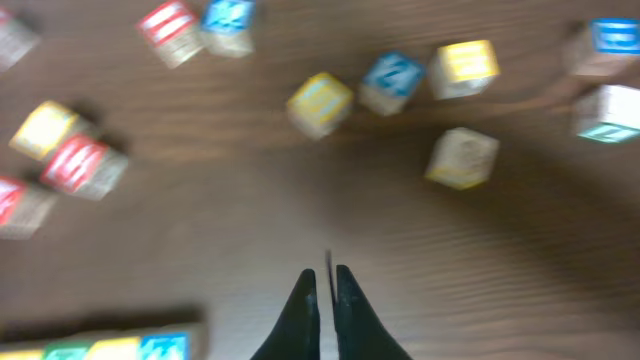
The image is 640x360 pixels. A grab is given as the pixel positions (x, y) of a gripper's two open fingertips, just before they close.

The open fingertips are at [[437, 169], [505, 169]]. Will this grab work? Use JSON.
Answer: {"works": false, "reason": "finger_hits_object"}

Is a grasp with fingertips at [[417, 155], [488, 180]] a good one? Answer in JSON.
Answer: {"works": true}

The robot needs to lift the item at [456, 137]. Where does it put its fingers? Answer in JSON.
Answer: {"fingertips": [[420, 151], [487, 176]]}

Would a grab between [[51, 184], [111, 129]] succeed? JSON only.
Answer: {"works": true}

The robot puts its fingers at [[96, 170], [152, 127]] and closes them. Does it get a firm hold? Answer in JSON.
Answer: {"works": false, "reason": "finger_hits_object"}

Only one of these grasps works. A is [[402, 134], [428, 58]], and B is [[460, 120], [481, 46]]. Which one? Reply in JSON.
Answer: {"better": "B", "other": "slips"}

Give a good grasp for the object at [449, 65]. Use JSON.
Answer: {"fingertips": [[422, 60], [491, 89]]}

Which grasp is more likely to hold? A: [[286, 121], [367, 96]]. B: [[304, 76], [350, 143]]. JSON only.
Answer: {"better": "B", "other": "blocked"}

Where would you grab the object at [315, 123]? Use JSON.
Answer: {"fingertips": [[294, 93], [345, 135]]}

